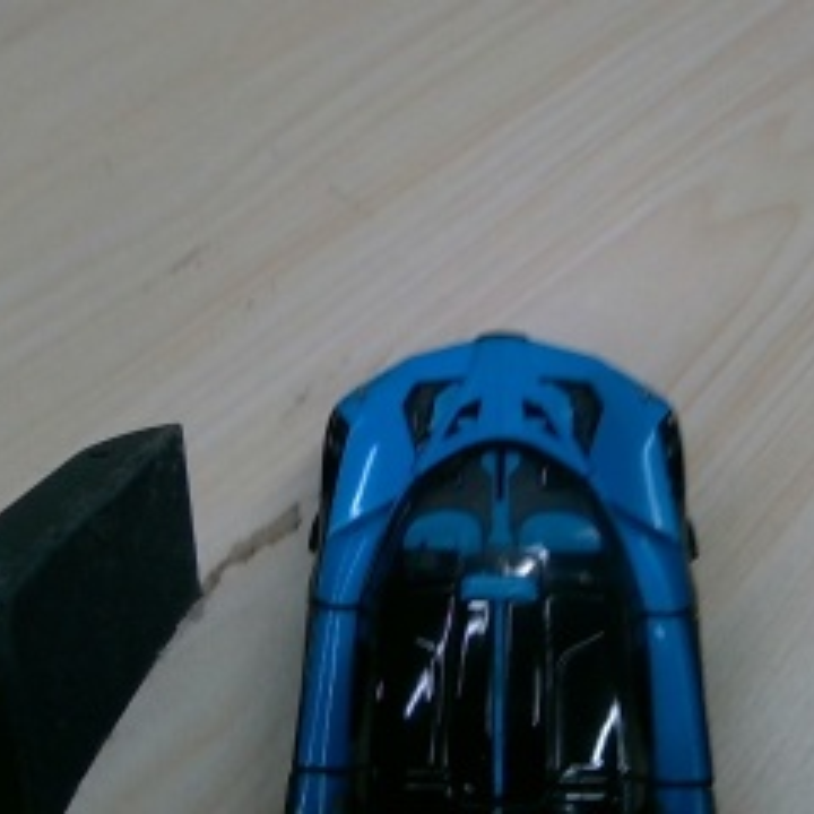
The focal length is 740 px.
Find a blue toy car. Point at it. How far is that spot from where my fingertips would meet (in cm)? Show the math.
Where the fingertips would meet: at (517, 455), depth ≈ 11.4 cm
Blue toy car: at (500, 696), depth ≈ 10.8 cm
Forward = object depth − fingertip depth = 10.8 − 11.4 = -0.6 cm
Right of the fingertips ≈ -0.3 cm
Down from the fingertips ≈ 3.5 cm
Total distance = √(forward² + right² + down²) = √((-0.6)² + (-0.3)² + 3.5²) = 3.6 cm
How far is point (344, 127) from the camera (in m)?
0.227
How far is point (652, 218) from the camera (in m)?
0.197
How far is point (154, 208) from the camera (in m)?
0.215
